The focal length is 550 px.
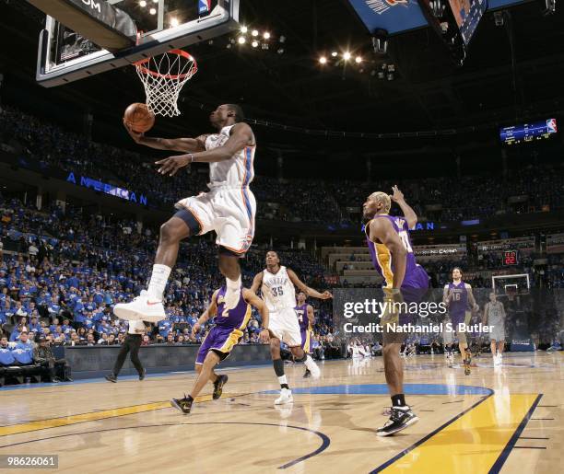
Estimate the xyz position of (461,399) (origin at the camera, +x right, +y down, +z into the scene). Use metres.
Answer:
(2.07, 1.89, 6.31)

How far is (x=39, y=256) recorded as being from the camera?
17688mm

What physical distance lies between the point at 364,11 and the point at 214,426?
31.7ft

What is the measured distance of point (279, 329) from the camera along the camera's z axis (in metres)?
8.28

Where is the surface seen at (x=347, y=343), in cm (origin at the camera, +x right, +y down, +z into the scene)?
(288, 468, 2388)

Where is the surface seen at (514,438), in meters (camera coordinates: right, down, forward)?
(1.61, 1.40, 3.78)

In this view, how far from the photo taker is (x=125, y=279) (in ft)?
65.6

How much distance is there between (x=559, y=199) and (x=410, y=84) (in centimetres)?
1337

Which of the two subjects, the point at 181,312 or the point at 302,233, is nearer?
the point at 181,312

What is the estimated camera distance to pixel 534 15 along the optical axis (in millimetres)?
20859

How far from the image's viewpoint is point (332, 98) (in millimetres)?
28422

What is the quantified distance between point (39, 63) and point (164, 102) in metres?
1.95

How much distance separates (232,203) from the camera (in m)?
4.11

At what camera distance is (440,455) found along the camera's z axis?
331cm

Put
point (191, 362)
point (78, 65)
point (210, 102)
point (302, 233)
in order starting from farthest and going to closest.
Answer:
1. point (302, 233)
2. point (210, 102)
3. point (191, 362)
4. point (78, 65)

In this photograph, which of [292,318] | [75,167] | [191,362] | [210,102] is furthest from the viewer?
[210,102]

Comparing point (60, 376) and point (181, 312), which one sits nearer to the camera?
point (60, 376)

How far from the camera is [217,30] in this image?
5.69m

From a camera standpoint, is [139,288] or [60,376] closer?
[60,376]

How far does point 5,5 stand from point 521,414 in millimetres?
22203

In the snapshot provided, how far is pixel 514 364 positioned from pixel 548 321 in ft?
40.5

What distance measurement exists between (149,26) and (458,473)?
5.21m

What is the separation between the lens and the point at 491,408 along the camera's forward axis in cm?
545
